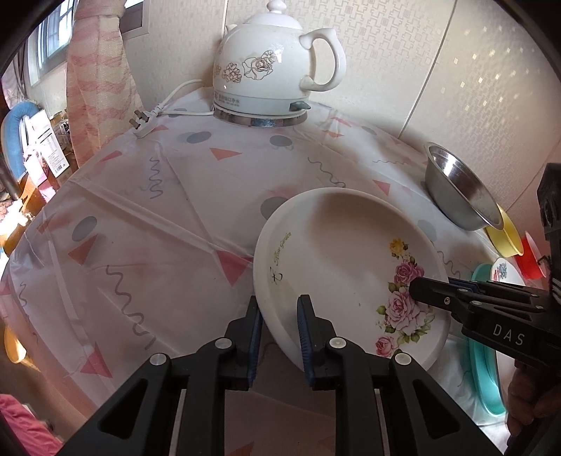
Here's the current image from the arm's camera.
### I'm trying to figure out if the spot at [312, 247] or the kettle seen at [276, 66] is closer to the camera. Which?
the spot at [312, 247]

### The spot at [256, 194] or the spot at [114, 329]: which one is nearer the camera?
the spot at [114, 329]

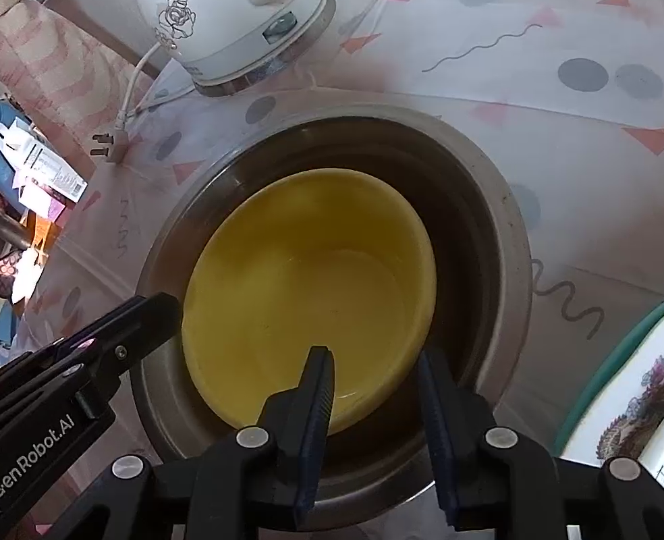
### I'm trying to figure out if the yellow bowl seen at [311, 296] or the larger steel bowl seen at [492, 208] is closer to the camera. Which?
the larger steel bowl

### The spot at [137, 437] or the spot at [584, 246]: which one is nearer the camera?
the spot at [584, 246]

